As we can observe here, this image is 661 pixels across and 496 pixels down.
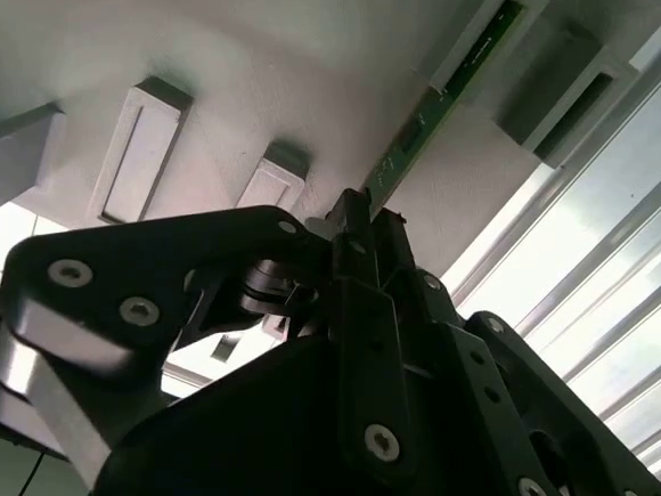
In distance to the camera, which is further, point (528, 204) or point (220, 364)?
point (220, 364)

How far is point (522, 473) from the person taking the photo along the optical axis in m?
0.069

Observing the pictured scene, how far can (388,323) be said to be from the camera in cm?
9.4

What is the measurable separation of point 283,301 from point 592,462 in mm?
74

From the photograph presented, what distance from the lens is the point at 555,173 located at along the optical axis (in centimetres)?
17.6

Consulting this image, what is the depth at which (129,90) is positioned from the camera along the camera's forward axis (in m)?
0.156

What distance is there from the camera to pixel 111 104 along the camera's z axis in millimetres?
159

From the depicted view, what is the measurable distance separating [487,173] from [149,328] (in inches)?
5.40

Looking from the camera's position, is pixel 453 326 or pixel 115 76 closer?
pixel 453 326

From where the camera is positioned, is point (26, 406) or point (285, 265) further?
point (285, 265)

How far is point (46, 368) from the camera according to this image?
6.9 cm

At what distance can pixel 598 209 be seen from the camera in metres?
0.183

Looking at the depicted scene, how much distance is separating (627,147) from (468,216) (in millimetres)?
65

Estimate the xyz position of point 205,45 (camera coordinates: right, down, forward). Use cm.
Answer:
(-4.1, -6.7, 14.8)

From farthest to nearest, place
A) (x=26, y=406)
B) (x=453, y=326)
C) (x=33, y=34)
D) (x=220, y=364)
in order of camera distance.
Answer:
(x=220, y=364), (x=33, y=34), (x=453, y=326), (x=26, y=406)

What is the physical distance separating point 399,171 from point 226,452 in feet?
0.350

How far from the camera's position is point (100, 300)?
0.072 meters

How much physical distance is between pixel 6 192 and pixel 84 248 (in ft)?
0.337

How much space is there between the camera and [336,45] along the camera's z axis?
0.484ft

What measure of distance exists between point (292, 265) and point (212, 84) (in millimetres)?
80

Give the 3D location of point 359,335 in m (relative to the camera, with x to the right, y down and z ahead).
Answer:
(0.006, 0.017, 0.086)

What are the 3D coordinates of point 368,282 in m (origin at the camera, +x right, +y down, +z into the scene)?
(0.009, 0.008, 0.109)

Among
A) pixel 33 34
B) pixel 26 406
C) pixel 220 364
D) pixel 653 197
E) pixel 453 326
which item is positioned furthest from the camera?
pixel 220 364
